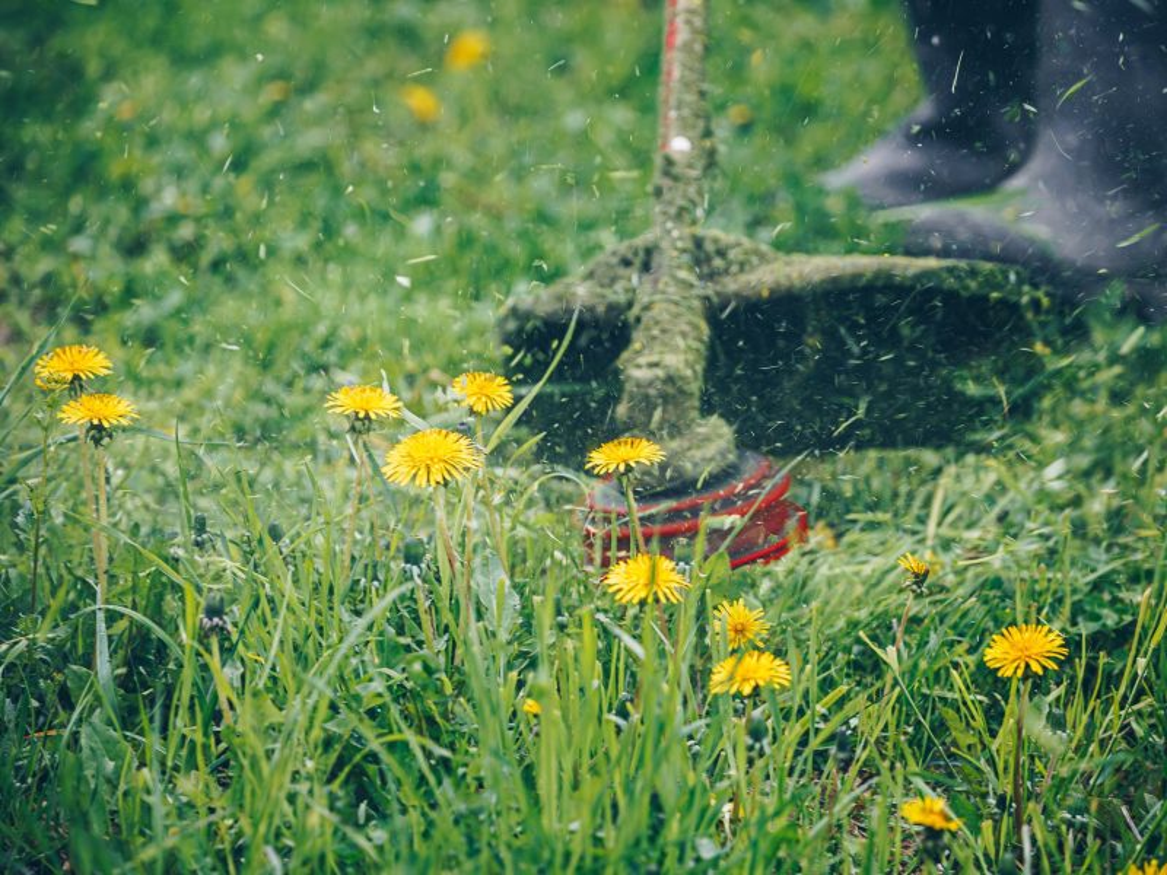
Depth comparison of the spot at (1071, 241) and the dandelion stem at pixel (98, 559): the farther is the spot at (1071, 241).
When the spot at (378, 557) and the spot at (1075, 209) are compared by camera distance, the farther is the spot at (1075, 209).
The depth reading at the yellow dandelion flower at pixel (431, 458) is 66.8 centimetres.
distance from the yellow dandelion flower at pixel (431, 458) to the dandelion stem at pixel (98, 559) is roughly 16.3 centimetres
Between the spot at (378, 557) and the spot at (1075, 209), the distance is 51.7 centimetres.
